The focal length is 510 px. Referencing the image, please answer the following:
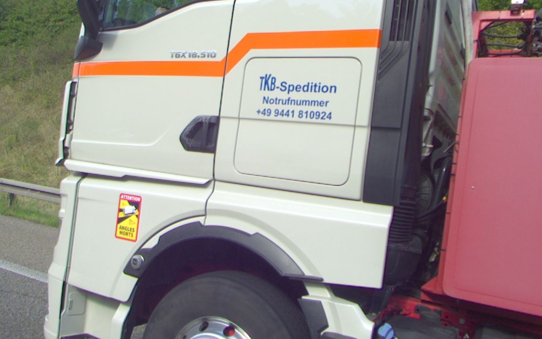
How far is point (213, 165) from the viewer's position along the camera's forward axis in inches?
104

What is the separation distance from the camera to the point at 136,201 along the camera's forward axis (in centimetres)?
281

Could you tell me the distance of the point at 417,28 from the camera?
2.26 metres

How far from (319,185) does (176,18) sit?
3.86 feet

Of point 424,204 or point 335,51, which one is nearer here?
point 424,204

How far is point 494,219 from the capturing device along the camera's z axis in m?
2.38

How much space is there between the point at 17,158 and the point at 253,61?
57.2ft

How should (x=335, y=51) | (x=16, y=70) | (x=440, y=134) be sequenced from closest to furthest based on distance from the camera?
(x=440, y=134)
(x=335, y=51)
(x=16, y=70)

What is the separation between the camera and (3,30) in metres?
34.3

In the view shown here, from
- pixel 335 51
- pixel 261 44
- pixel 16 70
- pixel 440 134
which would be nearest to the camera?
pixel 440 134

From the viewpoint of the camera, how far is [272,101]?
98.9 inches

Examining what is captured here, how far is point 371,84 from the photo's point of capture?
2.33 m

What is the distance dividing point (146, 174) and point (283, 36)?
40.8 inches

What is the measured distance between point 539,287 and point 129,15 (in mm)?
2421

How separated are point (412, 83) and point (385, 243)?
26.0 inches

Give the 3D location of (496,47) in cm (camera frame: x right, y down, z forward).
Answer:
(118, -62, 284)

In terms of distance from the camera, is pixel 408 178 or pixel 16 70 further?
pixel 16 70

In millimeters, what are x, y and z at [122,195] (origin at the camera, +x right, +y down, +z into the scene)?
(-858, 146, 2883)

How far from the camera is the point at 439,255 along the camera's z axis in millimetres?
2437

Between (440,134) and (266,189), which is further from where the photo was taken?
(266,189)

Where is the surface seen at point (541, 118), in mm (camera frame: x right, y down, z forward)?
(1157, -211, 2326)

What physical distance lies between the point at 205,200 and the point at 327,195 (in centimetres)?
64

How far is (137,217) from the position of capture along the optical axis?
2.80 metres
